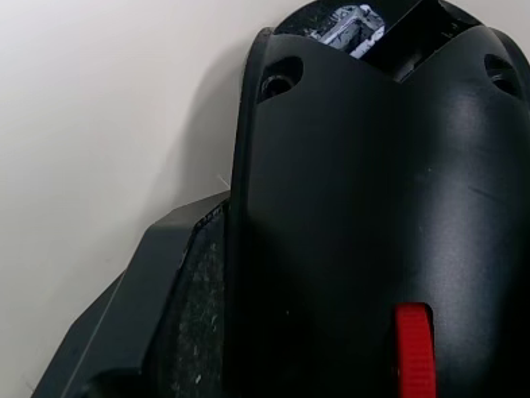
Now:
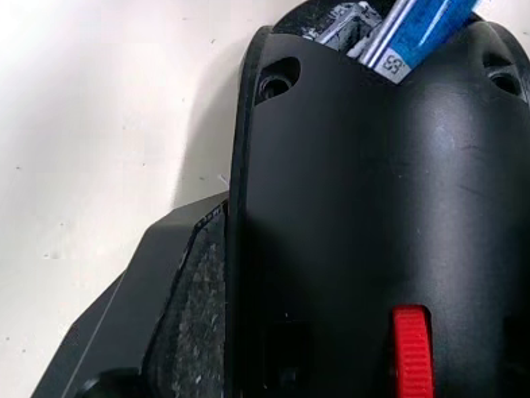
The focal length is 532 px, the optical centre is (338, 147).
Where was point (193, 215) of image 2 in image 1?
on the gripper
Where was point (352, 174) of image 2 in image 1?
moved
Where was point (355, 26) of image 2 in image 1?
moved
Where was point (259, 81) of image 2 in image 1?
on the gripper
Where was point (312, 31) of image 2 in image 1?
on the gripper
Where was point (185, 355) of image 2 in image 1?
on the gripper
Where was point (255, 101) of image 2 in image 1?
on the gripper
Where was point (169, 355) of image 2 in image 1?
on the gripper
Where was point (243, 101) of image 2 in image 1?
on the gripper
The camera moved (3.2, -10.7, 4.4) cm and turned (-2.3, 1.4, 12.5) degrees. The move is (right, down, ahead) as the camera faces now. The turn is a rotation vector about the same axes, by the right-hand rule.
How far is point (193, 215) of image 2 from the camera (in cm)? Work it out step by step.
In image 1: it moves with the camera, so can't triangulate
Estimated depth: about 8.2 cm
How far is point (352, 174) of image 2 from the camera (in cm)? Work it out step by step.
In image 1: it moved, so can't triangulate
Estimated depth: about 8.8 cm
